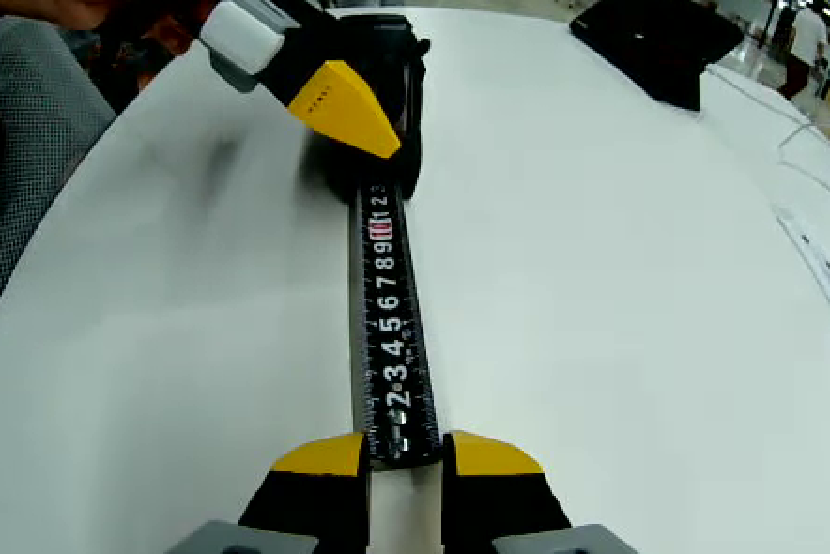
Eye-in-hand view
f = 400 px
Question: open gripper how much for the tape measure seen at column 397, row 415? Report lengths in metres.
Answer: roughly 0.024 m

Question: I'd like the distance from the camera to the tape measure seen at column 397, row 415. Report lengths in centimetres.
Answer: roughly 11.4 cm

